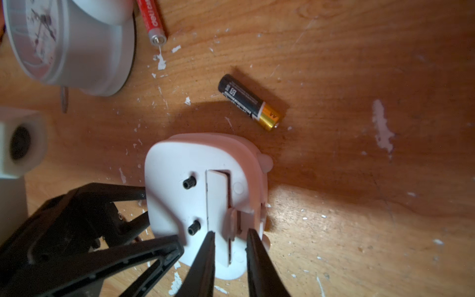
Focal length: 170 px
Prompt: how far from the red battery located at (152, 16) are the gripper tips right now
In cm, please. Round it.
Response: 17 cm away.

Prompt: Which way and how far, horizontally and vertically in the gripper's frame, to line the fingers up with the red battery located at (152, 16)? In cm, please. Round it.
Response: To line the gripper up with the red battery located at (152, 16) in its own frame, it should move 7 cm to the left and 11 cm up.

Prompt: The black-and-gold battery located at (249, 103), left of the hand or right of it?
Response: The answer is right.

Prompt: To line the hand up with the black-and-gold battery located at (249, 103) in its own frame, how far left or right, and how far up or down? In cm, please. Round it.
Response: In the end effector's frame, pointing the fingers straight at the black-and-gold battery located at (249, 103) calls for a shift of 1 cm to the right and 6 cm up.

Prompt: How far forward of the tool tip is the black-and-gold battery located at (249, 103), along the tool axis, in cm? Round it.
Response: The black-and-gold battery located at (249, 103) is 5 cm ahead.

